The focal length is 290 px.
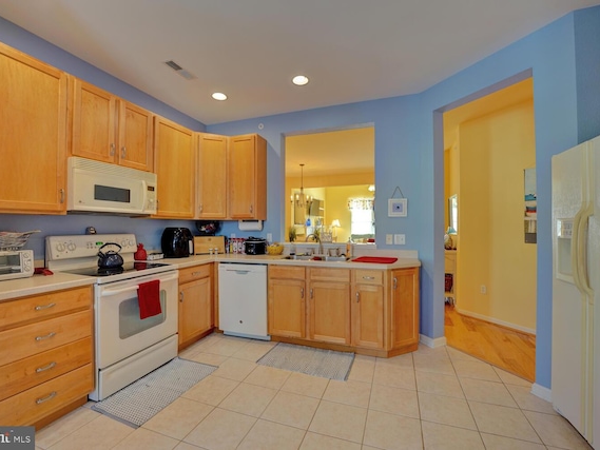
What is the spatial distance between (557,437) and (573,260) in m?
1.04

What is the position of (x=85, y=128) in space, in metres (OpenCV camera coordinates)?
(-1.67, -0.76, 2.21)

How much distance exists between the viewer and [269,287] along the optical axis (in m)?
2.98

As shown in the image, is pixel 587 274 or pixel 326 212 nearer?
pixel 587 274

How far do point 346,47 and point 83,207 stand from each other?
2398 millimetres

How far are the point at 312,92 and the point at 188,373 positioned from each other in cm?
296

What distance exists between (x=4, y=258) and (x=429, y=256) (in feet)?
11.3

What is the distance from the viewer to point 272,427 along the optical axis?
176 centimetres

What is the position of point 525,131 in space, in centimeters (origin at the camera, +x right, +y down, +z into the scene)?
(262, -109, 332)

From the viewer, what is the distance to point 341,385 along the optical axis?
222cm

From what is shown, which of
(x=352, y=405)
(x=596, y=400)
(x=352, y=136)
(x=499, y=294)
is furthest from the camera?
(x=352, y=136)

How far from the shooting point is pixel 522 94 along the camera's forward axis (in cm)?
314

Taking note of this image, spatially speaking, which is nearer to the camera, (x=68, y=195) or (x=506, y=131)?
(x=68, y=195)

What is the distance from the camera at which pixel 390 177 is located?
3.19 meters

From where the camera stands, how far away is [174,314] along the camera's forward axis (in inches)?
103

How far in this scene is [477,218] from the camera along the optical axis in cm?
380

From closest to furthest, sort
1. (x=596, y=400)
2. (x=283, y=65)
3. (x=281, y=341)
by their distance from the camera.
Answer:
(x=596, y=400) → (x=283, y=65) → (x=281, y=341)

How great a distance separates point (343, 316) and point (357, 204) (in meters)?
7.02

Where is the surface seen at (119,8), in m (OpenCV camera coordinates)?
(-1.19, -1.43, 1.87)

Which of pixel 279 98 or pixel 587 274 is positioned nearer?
pixel 587 274

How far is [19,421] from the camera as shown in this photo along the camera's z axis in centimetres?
157

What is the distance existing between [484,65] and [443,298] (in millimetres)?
2188

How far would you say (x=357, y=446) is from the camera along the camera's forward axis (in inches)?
62.9
